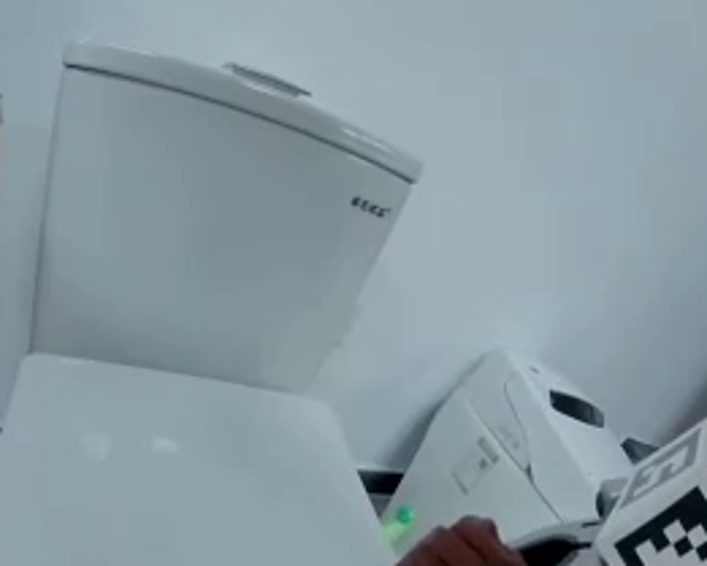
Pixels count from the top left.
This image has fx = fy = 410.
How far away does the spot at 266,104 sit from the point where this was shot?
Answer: approx. 14.5 in
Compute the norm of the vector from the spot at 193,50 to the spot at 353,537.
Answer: approx. 23.3 in
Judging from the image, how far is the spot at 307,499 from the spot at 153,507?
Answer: approx. 5.9 in
